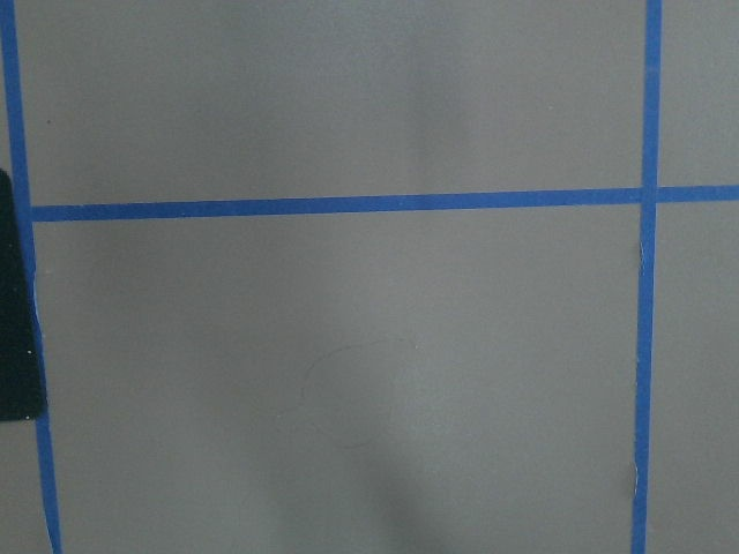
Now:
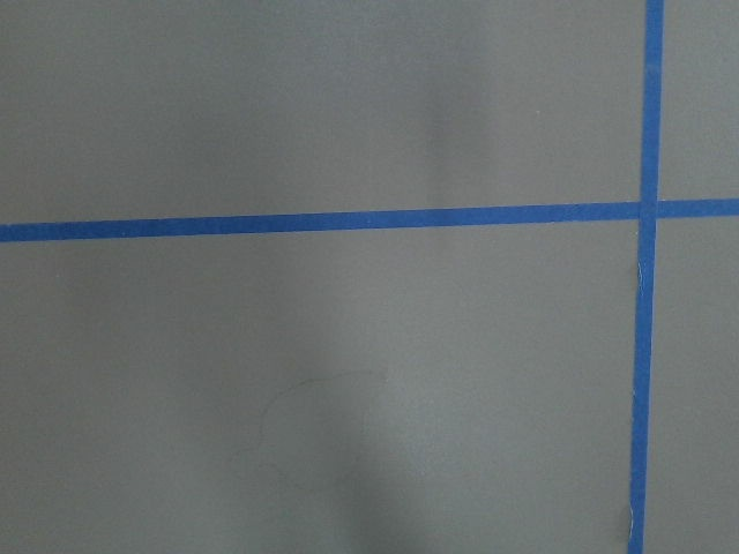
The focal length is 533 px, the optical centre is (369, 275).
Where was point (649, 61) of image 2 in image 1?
[649, 64]
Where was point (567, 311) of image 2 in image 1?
[577, 285]
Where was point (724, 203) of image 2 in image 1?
[717, 189]
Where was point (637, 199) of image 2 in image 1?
[639, 185]
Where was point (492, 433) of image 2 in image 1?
[509, 396]
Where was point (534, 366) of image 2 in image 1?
[547, 335]
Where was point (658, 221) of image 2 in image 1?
[658, 205]
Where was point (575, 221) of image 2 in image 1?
[584, 205]
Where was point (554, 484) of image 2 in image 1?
[566, 443]
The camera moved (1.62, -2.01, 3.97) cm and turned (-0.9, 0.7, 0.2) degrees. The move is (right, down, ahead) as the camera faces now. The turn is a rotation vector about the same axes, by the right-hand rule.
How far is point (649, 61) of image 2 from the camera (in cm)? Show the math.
Same point in image 1: (649, 64)
Lens distortion: small
Without the rotation = (649, 64) rotated by (0.9, -0.7, -0.2) degrees = (642, 55)
Disparity in x = 642 - 649 = -7 px, too small to triangulate
Estimated depth ≈ 29.6 cm
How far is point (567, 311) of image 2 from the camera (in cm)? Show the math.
Same point in image 1: (577, 285)
Lens distortion: small
Without the rotation = (577, 285) rotated by (0.9, -0.7, -0.2) degrees = (570, 276)
Disparity in y = 276 - 311 = -35 px
Pixels from centre = 276 - 275 = 1 px
Depth = (focal length · move down - pixels from centre · move ahead) / disparity = (533 · (-2.01) - 1 · 3.97) / (-35) = (-1071.33 - 3.97) / (-35) = -1075.3 / (-35) = 30.7 cm
